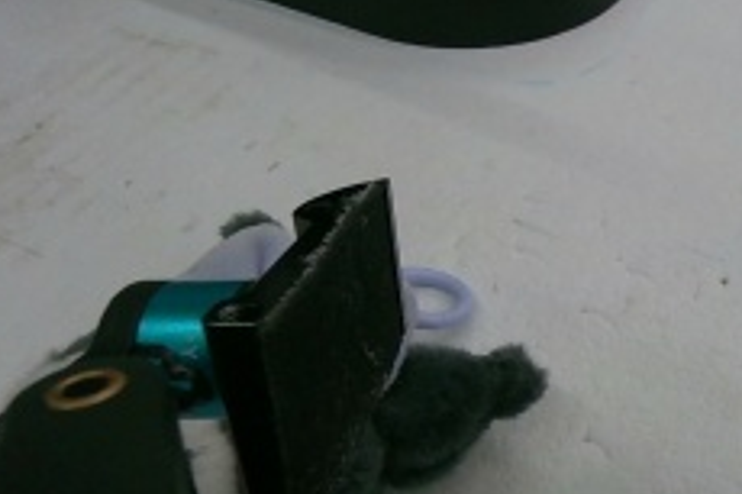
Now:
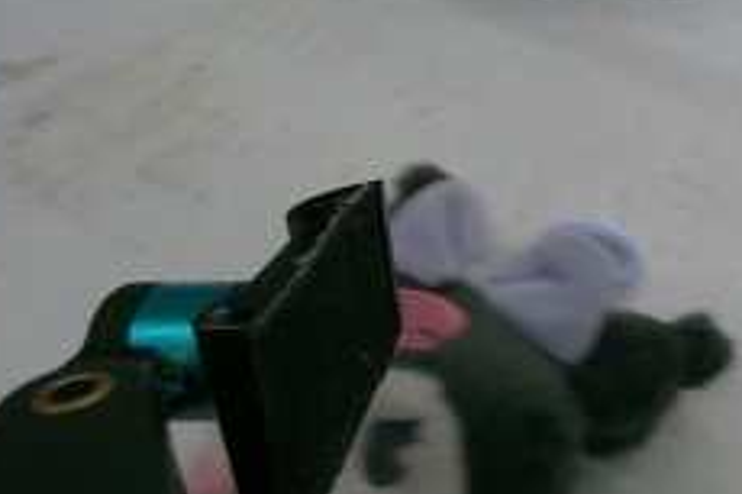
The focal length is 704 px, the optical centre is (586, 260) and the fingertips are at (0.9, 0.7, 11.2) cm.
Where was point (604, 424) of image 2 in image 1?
[404, 454]
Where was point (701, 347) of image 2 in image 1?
[510, 377]
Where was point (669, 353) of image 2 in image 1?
[478, 384]
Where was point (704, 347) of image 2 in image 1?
[514, 377]
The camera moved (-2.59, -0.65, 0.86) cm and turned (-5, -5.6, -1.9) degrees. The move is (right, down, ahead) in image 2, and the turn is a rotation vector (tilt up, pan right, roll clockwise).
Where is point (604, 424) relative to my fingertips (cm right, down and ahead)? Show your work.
In image 1: (404, 454)
Lens distortion: small
Without the rotation = (404, 454) rotated by (5, 5.6, 1.9) degrees = (474, 381)
Disparity in x = 474 - 604 = -130 px
Pixels from centre = 474 - 586 = -112 px
Depth = (focal length * move right - pixels from centre * move ahead) / disparity = (704 * (-2.59) - (-112) * 0.86) / (-130) = (-1823.36 - (-96.32)) / (-130) = -1727.04 / (-130) = 13.3 cm
Right of the camera = (x - centre x) * depth / focal length = (604 - 586) * 13.3 / 704 = 0.3 cm
Down from the camera = (y - centre y) * depth / focal length = (424 - 260) * 13.3 / 704 = 3.1 cm
Offset = (right, down, depth) - fingertips = (0.3, 3.1, 13.3) - (0.9, 0.7, 11.2) = (-0.6, 2.4, 2.1) cm
Between the fingers? no
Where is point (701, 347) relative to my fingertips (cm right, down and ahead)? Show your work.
In image 1: (510, 377)
Lens distortion: small
Without the rotation = (510, 377) rotated by (5, 5.6, 1.9) degrees = (577, 313)
Disparity in x = 577 - 701 = -124 px
Pixels from centre = 577 - 586 = -9 px
Depth = (focal length * move right - pixels from centre * move ahead) / disparity = (704 * (-2.59) - (-9) * 0.86) / (-124) = (-1823.36 - (-7.74)) / (-124) = -1815.62 / (-124) = 14.6 cm
Right of the camera = (x - centre x) * depth / focal length = (701 - 586) * 14.6 / 704 = 2.4 cm
Down from the camera = (y - centre y) * depth / focal length = (347 - 260) * 14.6 / 704 = 1.8 cm
Offset = (right, down, depth) - fingertips = (2.4, 1.8, 14.6) - (0.9, 0.7, 11.2) = (1.5, 1.1, 3.4) cm
Between the fingers? no
